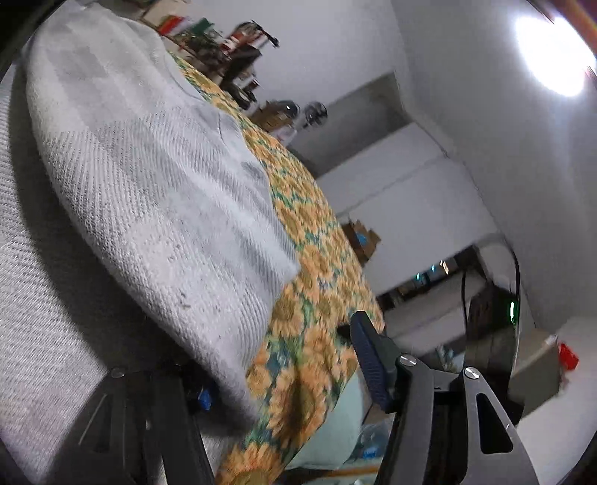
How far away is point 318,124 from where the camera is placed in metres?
2.89

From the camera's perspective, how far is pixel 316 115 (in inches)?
108.42

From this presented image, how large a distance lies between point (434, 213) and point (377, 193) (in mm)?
977

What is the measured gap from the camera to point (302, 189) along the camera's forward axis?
0.55m

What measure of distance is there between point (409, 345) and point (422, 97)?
385.3 cm

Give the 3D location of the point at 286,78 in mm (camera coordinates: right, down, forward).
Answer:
(-107, -2147, 2189)

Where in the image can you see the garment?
(156, 194)

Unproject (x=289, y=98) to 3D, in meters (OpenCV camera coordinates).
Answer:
(-0.076, -2.060, 2.510)

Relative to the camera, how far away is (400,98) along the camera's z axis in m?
2.83

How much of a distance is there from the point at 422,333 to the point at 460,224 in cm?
169.6

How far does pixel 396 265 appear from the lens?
10.572 ft

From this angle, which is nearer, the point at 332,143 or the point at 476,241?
the point at 476,241

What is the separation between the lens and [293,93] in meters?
2.44

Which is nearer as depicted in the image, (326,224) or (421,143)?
(326,224)

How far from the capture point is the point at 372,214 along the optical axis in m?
3.47

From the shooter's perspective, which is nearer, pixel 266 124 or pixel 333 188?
pixel 266 124

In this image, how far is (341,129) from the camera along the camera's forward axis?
10.906 feet

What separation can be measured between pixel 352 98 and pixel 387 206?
1.78 m
